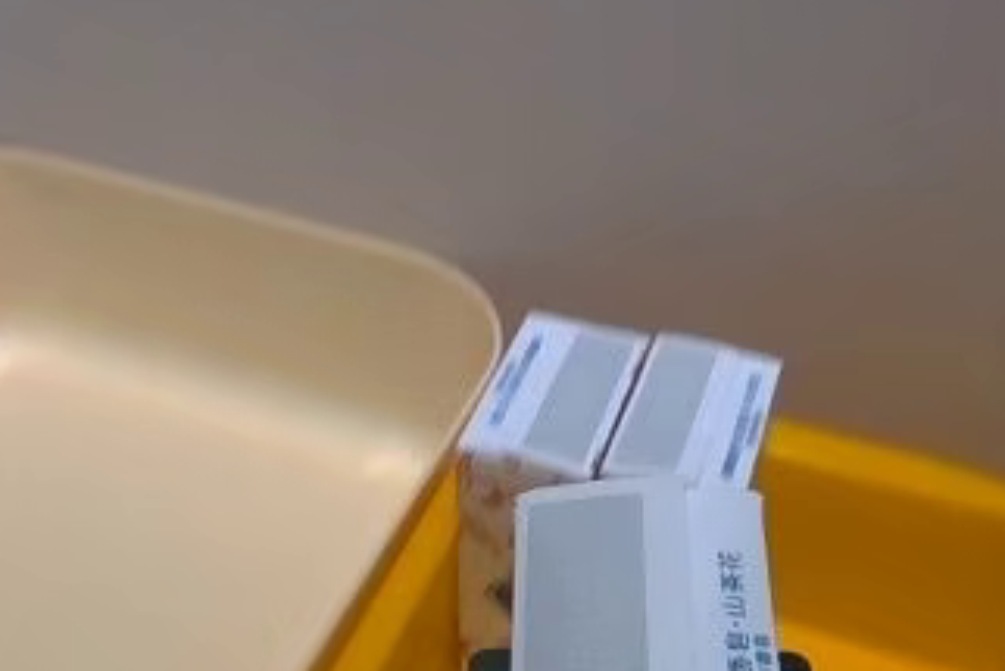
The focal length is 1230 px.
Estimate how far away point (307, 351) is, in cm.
43.7
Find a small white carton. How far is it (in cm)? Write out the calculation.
Position in the image: (547, 416)
Endpoints: (460, 591), (592, 326)
Size in the image = sqrt((592 - 460)**2 + (591 - 326)**2) = 296 px
Actual size ~ 8.0 cm
Distance = focal length * actual size / size in the image = 1230 * 8.0 / 296 = 33.2 cm
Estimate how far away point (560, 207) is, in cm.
37.9
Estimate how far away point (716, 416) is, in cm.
31.1
